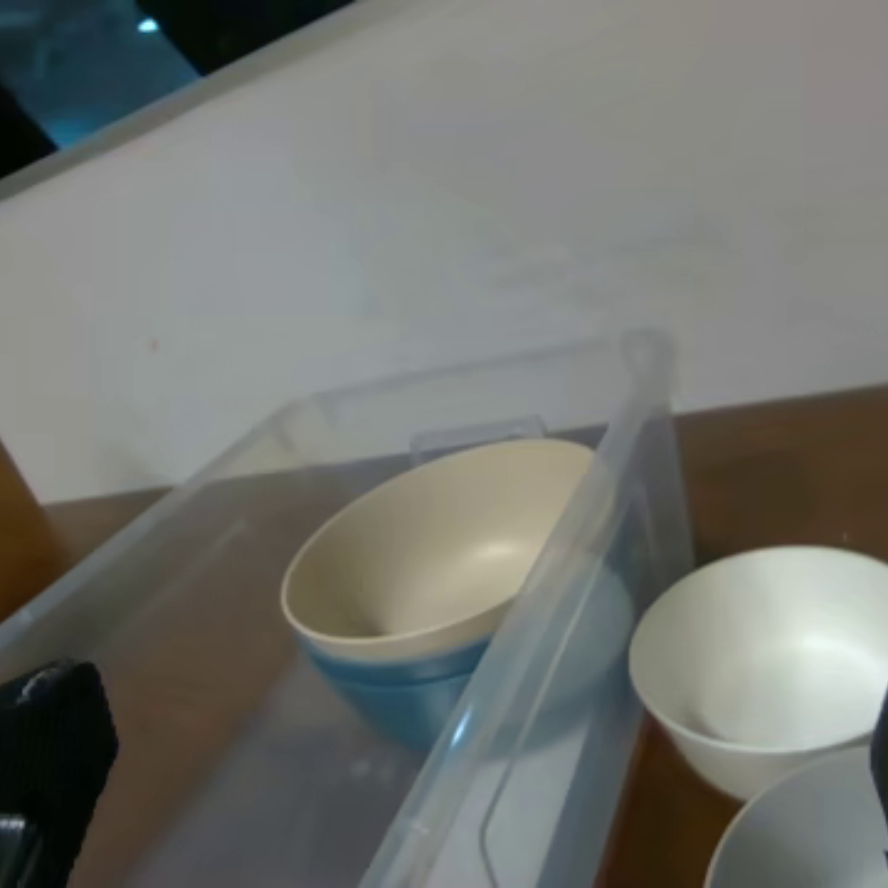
<question>If you covered the half of the photo that does show the part of the container at [260, 793], which half would stay visible, left or right?
A. right B. left</question>
<answer>A. right</answer>
<question>Suppose a camera move to centre the container at [260, 793] is too large. Which side of centre will the container at [260, 793] end up on, left or right?
A. left B. right</question>
<answer>B. right</answer>
